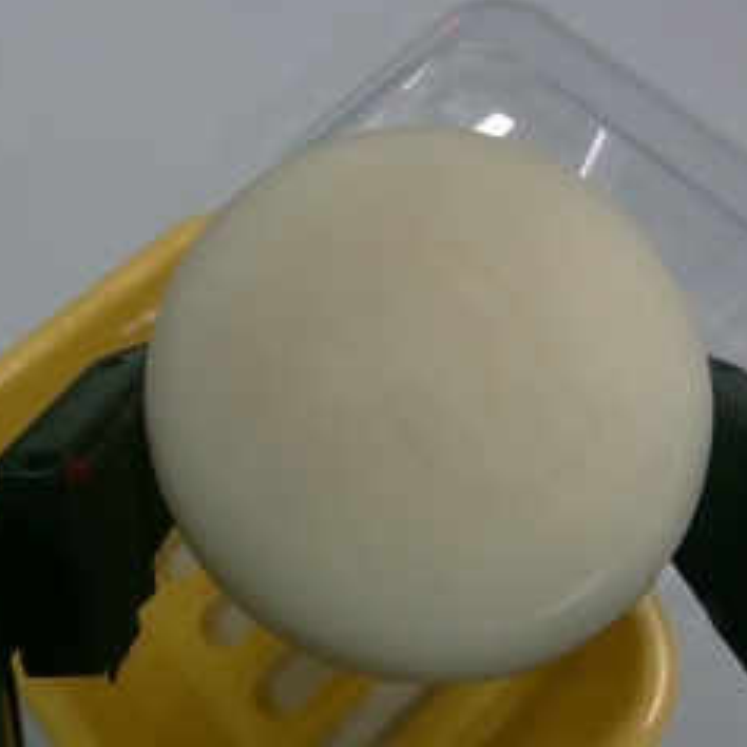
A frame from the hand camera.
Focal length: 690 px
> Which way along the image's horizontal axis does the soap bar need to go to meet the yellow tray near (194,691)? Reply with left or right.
Left.
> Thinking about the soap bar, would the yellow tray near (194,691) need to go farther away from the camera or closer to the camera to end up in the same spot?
Closer.
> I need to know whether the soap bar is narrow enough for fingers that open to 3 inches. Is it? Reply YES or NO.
YES.
